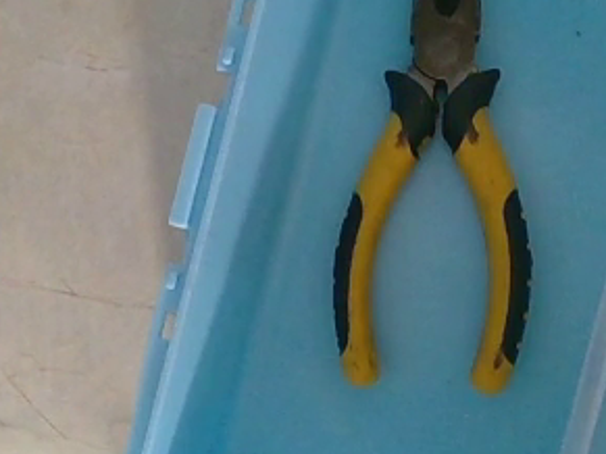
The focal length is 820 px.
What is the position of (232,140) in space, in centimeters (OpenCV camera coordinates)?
(-1.8, -2.1, 20.3)

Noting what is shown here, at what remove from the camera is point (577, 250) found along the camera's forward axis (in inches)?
9.92

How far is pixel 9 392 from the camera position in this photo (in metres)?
0.285

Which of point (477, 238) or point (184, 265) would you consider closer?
point (184, 265)

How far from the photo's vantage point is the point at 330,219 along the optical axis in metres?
0.265

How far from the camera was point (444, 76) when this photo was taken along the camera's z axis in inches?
9.98

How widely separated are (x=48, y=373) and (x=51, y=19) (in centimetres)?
12.8

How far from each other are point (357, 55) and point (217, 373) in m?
0.111

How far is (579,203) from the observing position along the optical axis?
25.3 centimetres

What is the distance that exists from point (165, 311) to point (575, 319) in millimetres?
126

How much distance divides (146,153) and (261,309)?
0.069 metres

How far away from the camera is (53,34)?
0.293 m

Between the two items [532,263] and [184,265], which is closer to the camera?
[184,265]

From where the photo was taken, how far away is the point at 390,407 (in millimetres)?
257

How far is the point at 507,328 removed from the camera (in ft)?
0.793

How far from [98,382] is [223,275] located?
3.33 inches

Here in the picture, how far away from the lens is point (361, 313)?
0.821 feet

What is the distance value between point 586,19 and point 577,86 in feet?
0.067

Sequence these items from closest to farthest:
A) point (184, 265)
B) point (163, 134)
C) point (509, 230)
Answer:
point (184, 265)
point (509, 230)
point (163, 134)

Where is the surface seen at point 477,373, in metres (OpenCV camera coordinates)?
(0.052, 0.044, 0.245)

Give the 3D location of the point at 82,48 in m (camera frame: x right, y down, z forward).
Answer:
(-0.079, -0.063, 0.291)

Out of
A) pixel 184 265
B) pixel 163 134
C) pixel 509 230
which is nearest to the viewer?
pixel 184 265

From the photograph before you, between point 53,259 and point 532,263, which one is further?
point 53,259
